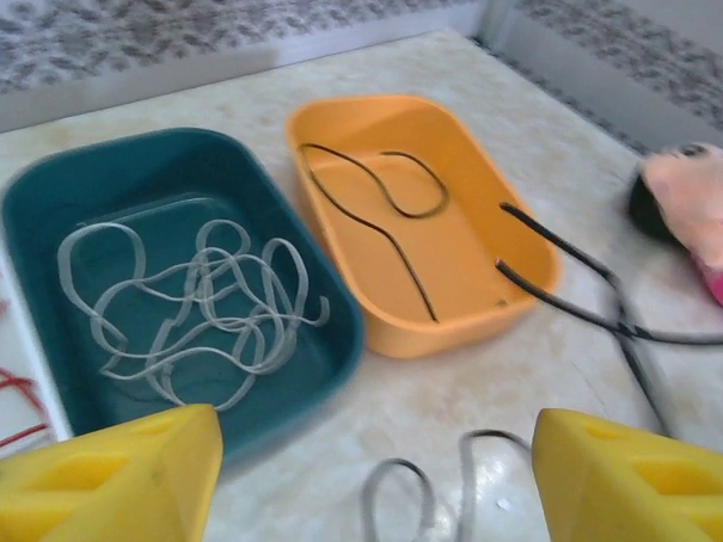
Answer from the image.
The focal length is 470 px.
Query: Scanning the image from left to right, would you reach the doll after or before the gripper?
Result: after
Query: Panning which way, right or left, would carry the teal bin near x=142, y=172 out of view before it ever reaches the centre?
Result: right
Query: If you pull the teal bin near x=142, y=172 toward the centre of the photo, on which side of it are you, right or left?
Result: right
